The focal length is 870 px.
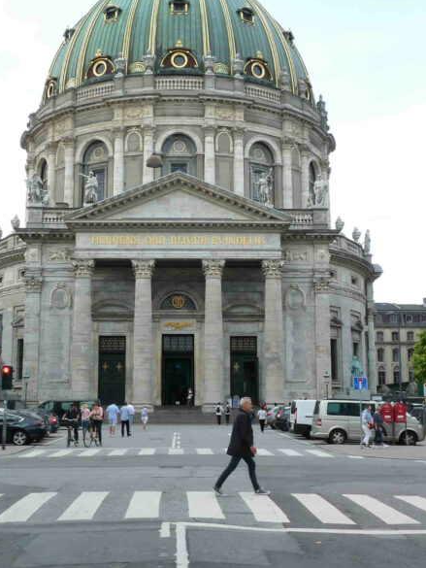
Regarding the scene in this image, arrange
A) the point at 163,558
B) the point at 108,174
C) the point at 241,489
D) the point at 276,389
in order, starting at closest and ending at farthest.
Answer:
1. the point at 163,558
2. the point at 241,489
3. the point at 276,389
4. the point at 108,174

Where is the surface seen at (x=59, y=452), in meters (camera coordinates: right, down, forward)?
(-5.50, 6.05, 31.26)

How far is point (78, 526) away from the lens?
12.8 m

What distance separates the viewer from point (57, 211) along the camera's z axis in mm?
64008

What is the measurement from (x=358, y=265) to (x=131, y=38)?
2707cm

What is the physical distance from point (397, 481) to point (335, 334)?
4798 centimetres

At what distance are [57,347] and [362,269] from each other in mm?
27536

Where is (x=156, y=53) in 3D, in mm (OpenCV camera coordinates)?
(-4688, -19147, 72256)

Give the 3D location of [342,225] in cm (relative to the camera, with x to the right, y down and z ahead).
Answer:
(985, -445, 6640)

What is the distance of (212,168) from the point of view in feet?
226

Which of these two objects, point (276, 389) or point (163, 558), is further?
point (276, 389)

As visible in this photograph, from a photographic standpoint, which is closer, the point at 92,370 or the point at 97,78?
the point at 92,370

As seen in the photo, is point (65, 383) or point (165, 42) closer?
point (65, 383)

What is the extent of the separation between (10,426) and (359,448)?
48.4 feet

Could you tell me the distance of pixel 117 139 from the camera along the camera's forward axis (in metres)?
70.0

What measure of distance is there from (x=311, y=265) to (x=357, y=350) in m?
13.2

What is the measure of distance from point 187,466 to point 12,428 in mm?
15910

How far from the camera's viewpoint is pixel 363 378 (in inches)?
2234

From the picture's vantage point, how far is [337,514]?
14.8 metres

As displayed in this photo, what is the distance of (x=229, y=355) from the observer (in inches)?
2458

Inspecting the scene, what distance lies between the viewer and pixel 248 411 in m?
17.1

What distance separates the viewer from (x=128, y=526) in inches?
497

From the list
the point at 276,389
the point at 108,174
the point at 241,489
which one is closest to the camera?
the point at 241,489
